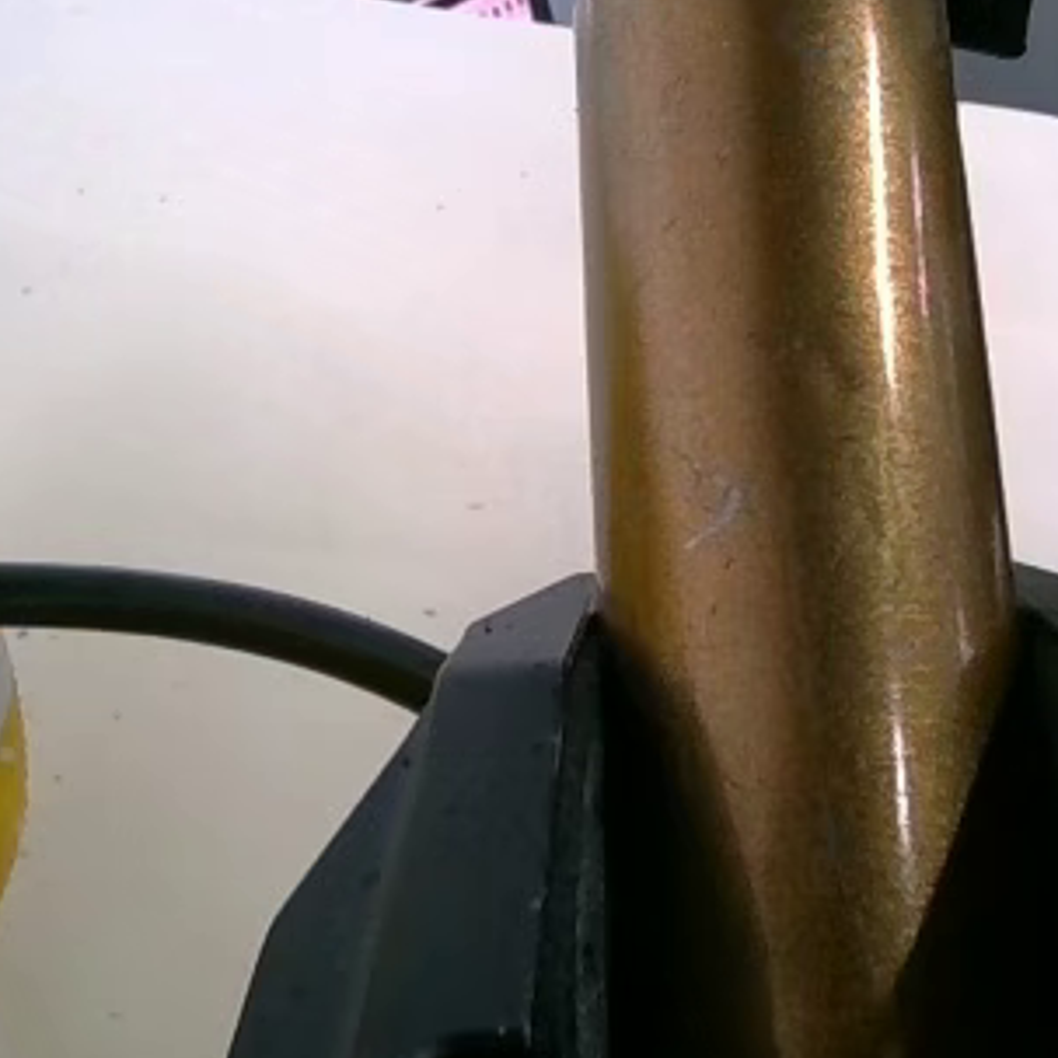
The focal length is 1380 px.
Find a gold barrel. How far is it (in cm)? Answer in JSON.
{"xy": [804, 546], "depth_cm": 7.7}
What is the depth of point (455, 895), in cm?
6.1
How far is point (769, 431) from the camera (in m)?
0.079
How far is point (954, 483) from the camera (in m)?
0.081
